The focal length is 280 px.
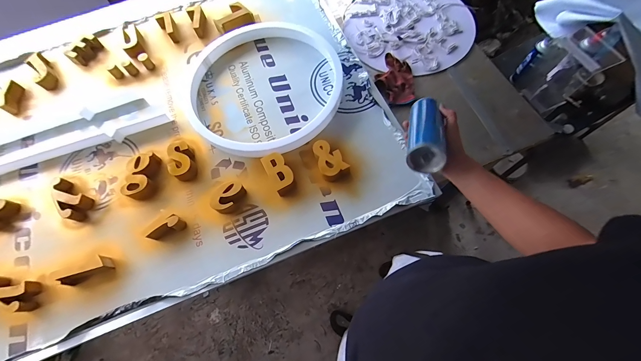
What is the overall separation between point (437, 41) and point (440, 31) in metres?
0.05

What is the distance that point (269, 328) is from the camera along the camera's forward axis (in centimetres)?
136.3

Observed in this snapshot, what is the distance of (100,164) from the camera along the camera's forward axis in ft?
2.84

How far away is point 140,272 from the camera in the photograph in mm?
732

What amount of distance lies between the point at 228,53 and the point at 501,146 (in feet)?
3.16

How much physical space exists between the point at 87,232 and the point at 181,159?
32.4 centimetres

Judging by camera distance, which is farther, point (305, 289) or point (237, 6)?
point (305, 289)

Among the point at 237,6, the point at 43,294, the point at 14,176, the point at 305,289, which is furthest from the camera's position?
the point at 305,289

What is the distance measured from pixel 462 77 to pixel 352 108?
1.318 ft

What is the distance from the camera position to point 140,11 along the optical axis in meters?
1.23

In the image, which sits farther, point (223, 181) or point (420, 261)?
point (223, 181)

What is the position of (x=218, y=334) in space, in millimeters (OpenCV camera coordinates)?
(-494, 748, 1370)

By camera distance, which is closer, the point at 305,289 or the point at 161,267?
the point at 161,267

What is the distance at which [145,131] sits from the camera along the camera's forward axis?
90.2 centimetres

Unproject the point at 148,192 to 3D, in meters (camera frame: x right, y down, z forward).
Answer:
(-0.495, 0.035, 0.812)

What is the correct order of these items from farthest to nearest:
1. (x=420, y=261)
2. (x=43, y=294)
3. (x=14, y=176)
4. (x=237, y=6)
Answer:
(x=237, y=6) > (x=14, y=176) > (x=43, y=294) > (x=420, y=261)

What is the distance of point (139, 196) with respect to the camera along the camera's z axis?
802mm

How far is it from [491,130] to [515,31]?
1918mm

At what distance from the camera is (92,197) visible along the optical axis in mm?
815

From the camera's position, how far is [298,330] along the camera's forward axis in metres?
1.35

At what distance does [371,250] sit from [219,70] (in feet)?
3.52

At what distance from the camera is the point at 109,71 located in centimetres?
98.6

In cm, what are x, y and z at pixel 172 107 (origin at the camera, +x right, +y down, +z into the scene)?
(-48.7, -24.0, 93.1)
